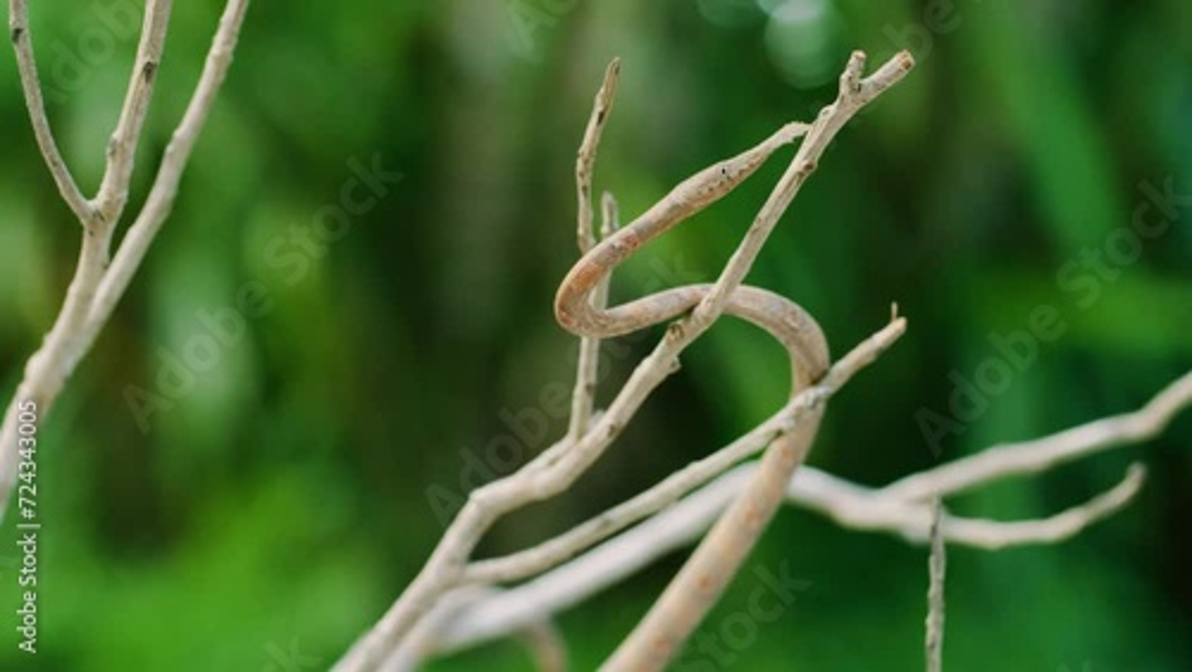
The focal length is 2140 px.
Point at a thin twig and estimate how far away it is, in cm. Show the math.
Position in the image: (799, 494)
Edge pixels: (435, 637), (1186, 401)
Size in the image = √((1186 − 435)² + (637 − 401)²) = 787 px
Real size ≈ 25.0 cm
Distance = focal length × real size ÷ size in the image = 2140 × 25.0 ÷ 787 = 68.0 cm
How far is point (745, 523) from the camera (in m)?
0.502
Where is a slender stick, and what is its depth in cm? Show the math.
Position in the image: (685, 477)
Edge pixels: (480, 582), (904, 330)
Size in the image = √((904 − 480)² + (582 − 330)²) = 493 px
Real size ≈ 11.4 cm
Distance = focal length × real size ÷ size in the image = 2140 × 11.4 ÷ 493 = 49.5 cm
